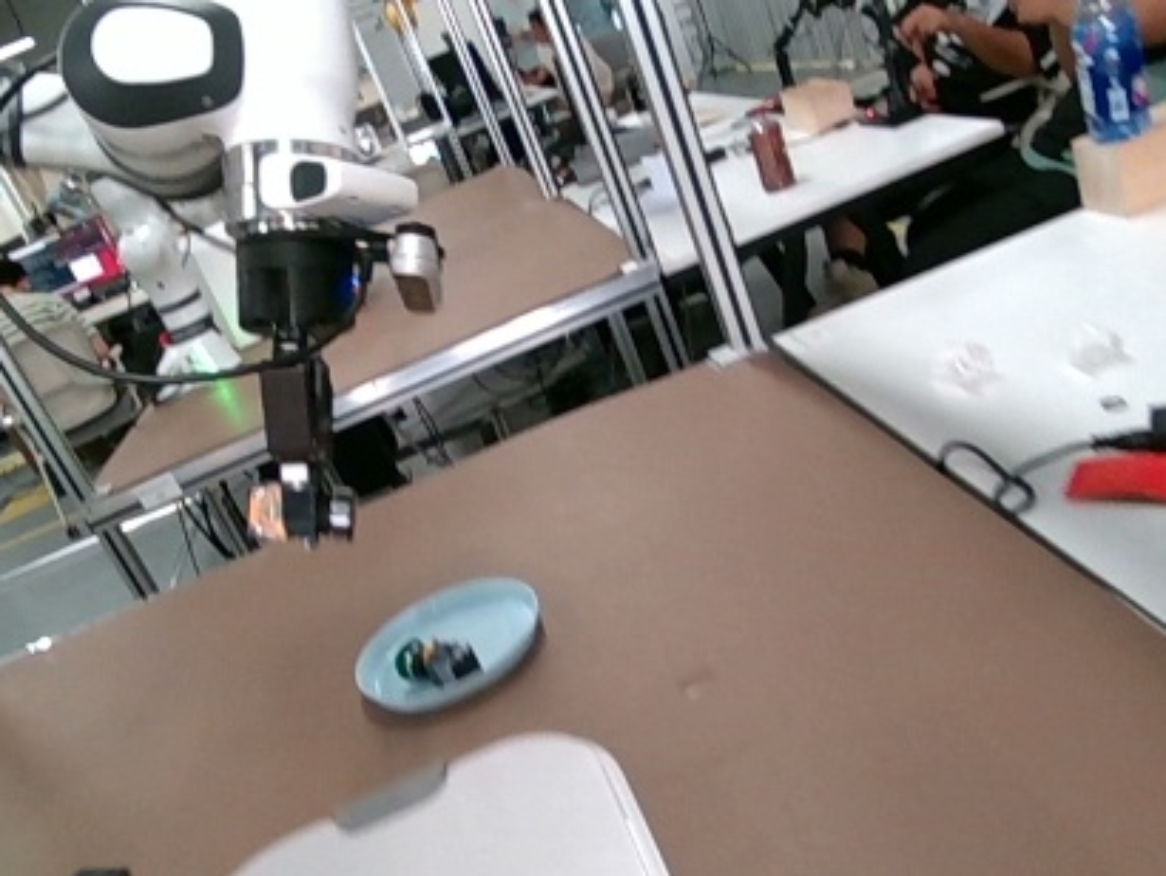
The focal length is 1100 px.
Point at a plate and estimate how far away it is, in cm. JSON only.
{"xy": [487, 612], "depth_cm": 106.8}
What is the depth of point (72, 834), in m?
1.013
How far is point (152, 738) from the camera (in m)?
1.128
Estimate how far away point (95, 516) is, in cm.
189.4
